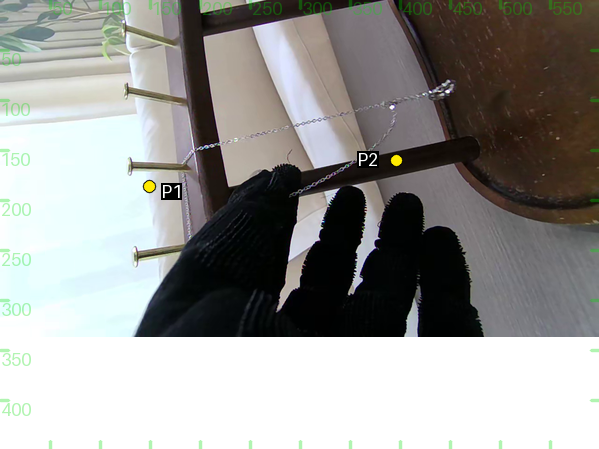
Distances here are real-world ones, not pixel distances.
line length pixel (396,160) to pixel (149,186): 11 inches
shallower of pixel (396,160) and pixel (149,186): pixel (396,160)
